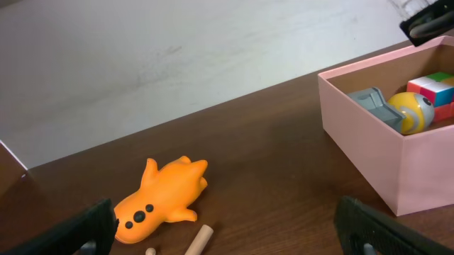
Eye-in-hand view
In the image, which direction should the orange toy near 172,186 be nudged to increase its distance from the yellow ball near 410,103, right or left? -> left
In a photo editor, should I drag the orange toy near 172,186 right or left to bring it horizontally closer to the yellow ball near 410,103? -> right
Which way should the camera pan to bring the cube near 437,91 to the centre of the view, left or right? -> right
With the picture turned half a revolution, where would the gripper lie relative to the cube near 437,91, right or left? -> right
